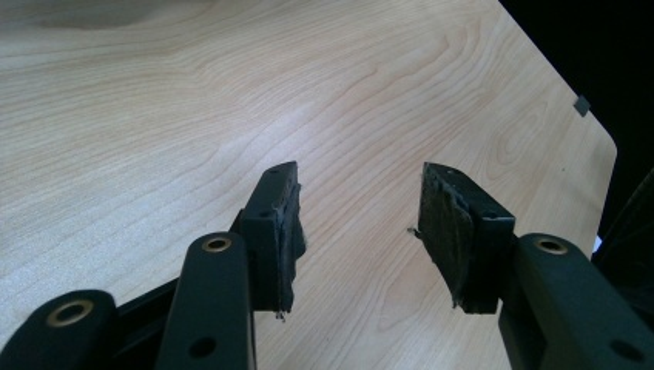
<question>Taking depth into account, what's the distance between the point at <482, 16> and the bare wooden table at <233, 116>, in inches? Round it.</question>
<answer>The distance is about 15 in.</answer>
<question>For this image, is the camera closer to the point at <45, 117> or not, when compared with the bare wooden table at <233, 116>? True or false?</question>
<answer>true</answer>
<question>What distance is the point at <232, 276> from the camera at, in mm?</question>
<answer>About 63 mm.</answer>
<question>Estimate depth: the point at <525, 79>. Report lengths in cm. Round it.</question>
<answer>The point at <525, 79> sits about 40 cm away.</answer>
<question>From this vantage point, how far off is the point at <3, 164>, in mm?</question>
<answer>Looks like 132 mm.</answer>
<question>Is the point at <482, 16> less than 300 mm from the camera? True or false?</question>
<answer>false</answer>
